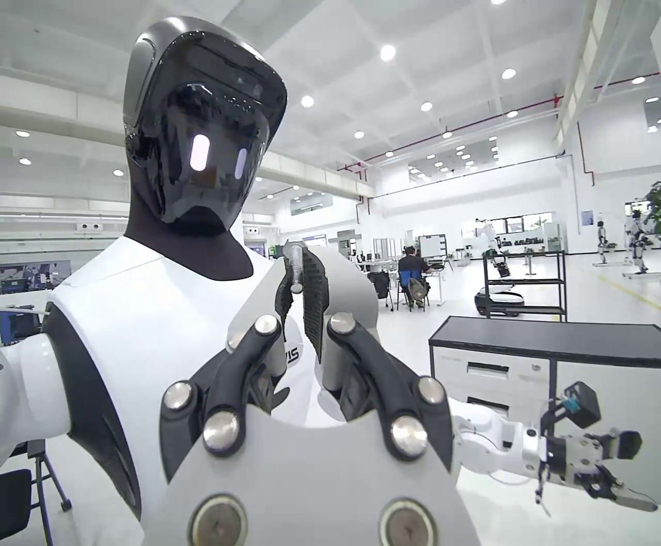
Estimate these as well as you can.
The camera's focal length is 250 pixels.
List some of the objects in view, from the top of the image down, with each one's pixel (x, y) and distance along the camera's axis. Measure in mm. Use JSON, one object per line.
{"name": "white humanoid robot", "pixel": [203, 109], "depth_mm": 247}
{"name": "whiteboard", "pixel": [433, 245], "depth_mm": 5360}
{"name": "gray backpack", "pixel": [418, 292], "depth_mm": 4410}
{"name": "white humanoid robot", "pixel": [501, 294], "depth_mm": 2941}

